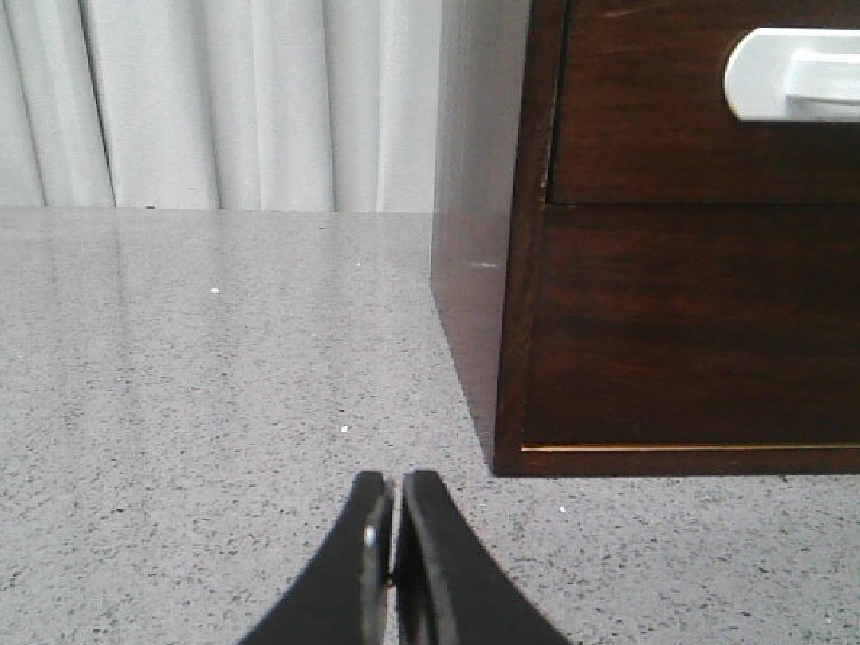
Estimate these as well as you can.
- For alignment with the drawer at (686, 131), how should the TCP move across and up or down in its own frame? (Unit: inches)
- right: 4 inches, up: 2 inches
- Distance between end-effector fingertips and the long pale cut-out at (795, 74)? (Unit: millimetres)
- about 218 millimetres
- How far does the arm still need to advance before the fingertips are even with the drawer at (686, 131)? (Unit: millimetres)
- about 164 millimetres
